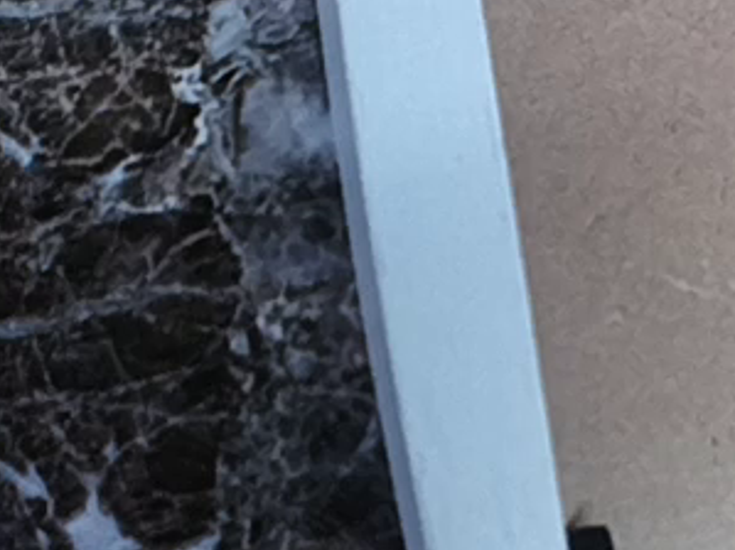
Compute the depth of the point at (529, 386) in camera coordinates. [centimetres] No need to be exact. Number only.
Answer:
8
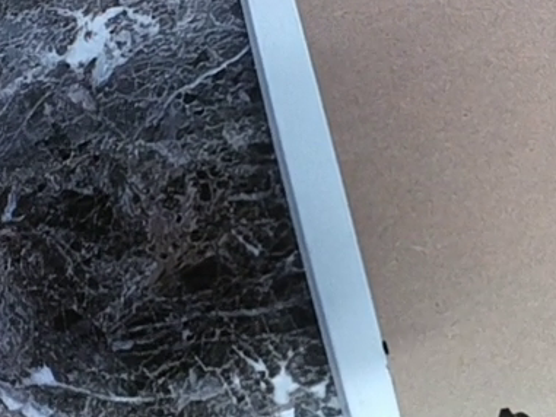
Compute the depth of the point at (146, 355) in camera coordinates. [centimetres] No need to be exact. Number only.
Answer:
15
